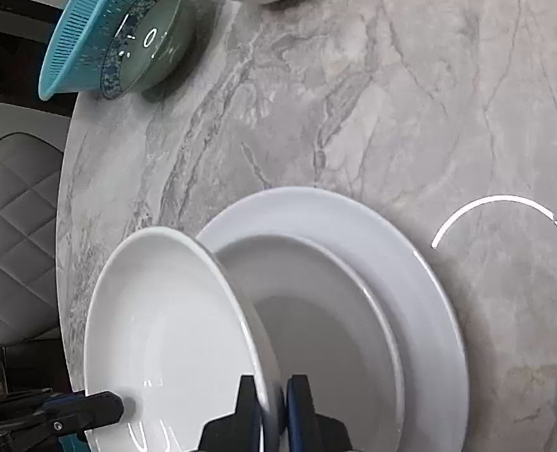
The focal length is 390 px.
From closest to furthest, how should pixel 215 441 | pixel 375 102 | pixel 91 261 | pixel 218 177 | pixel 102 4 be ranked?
pixel 215 441 < pixel 375 102 < pixel 218 177 < pixel 102 4 < pixel 91 261

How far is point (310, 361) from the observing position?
0.194 meters

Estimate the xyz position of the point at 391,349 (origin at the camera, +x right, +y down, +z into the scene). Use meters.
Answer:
(0.049, 0.052, 0.154)

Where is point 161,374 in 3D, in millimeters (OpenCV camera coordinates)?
(-60, 75, 180)

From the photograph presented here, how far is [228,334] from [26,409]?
0.577ft

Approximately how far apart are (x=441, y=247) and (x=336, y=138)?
9.2 centimetres

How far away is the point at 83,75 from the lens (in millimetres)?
416

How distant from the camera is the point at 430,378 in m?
0.146

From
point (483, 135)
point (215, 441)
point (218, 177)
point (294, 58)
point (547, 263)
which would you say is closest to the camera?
point (215, 441)

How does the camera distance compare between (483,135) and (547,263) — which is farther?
(483,135)

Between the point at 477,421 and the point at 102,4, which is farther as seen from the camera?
the point at 102,4

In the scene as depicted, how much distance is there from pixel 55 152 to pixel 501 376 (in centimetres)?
92.0

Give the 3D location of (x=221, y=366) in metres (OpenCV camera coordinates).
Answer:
(-0.024, 0.060, 0.156)

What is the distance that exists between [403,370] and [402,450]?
3.9cm

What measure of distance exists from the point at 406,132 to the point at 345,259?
0.260ft

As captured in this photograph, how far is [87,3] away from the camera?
511 mm

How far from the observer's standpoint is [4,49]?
260.7 centimetres

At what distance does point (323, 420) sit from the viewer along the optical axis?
0.094 meters

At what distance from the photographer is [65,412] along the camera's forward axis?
0.170m

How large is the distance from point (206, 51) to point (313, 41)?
0.432 ft

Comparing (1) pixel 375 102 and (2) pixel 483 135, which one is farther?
(1) pixel 375 102

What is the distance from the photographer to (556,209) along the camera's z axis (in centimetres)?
14.3

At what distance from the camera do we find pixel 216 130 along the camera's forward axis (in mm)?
306
